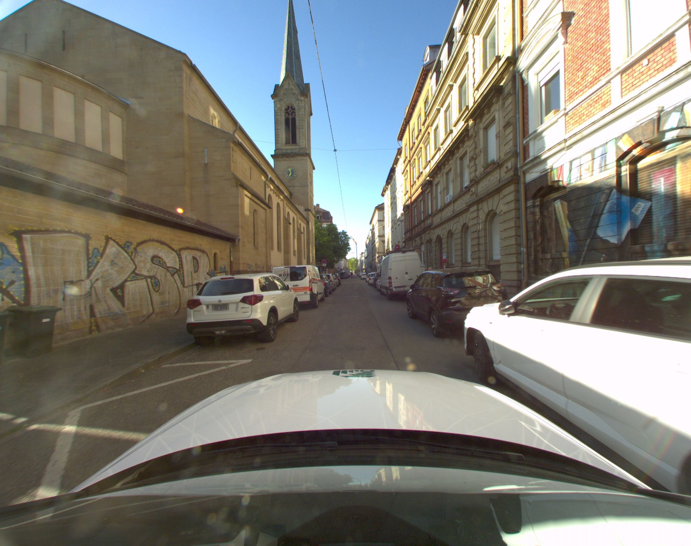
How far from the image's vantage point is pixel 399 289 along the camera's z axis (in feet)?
45.6

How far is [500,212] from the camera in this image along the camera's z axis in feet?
32.7

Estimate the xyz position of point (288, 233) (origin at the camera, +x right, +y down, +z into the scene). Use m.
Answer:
(-5.98, -3.60, 24.85)

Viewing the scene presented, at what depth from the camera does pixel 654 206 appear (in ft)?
17.3

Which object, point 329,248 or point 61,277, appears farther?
point 329,248

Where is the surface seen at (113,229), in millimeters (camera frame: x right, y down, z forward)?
(-6456, -1134, 7047)

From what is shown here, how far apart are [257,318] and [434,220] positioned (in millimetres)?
15880

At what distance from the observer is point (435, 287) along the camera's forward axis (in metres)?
6.25

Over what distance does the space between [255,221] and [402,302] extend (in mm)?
10777

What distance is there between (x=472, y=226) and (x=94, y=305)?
1379 cm

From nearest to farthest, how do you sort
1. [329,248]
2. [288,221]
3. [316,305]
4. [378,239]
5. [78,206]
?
[78,206], [316,305], [288,221], [329,248], [378,239]

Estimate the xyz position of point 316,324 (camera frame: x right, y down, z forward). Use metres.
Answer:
(-1.00, 1.56, 7.68)

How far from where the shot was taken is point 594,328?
75.1 inches

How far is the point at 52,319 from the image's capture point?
5.08 metres

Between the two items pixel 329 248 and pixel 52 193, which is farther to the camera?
pixel 329 248

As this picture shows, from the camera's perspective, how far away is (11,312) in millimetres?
4497

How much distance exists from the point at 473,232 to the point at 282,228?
17621mm

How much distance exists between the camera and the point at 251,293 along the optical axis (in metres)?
5.55

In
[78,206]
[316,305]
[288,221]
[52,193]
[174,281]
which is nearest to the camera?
[52,193]

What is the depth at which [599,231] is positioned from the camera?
616 cm

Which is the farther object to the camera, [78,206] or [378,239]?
[378,239]

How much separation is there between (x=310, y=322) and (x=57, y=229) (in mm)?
6282

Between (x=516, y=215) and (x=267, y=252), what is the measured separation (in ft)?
49.8
